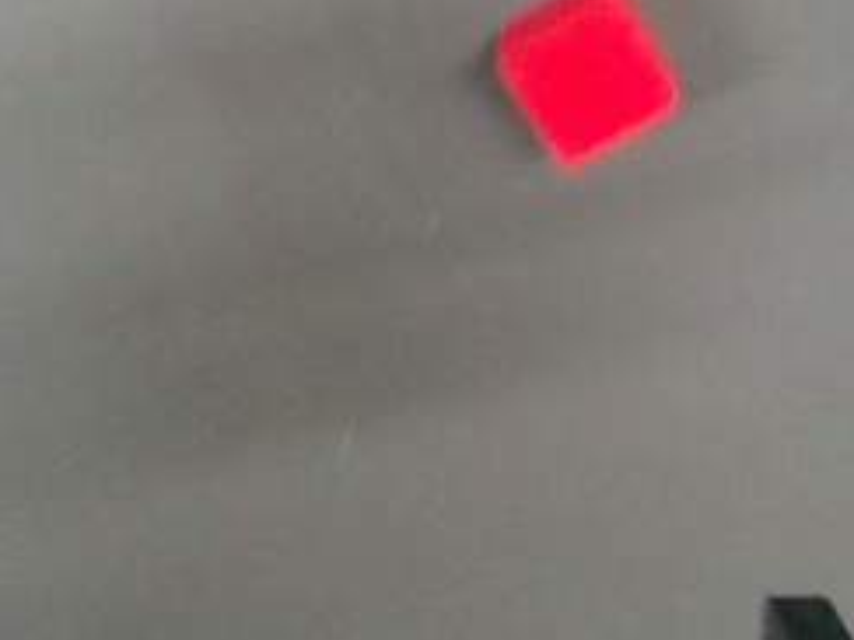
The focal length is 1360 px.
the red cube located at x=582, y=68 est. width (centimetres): 4.0
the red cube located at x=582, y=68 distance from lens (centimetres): 35.9
